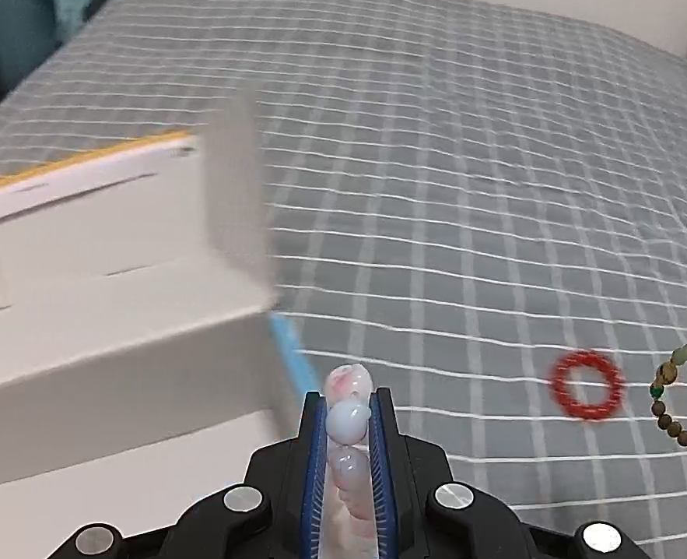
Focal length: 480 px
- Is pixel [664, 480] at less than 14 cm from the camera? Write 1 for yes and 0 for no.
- 0
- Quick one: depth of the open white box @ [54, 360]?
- 0.213 m
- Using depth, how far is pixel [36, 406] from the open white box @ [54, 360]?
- 0.040 m
